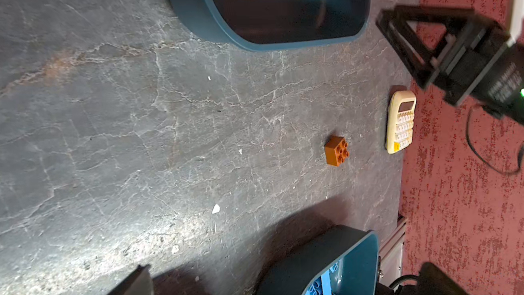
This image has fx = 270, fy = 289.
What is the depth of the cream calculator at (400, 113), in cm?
56.5
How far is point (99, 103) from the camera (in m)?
0.186
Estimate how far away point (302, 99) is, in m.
0.361
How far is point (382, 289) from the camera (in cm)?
52.3
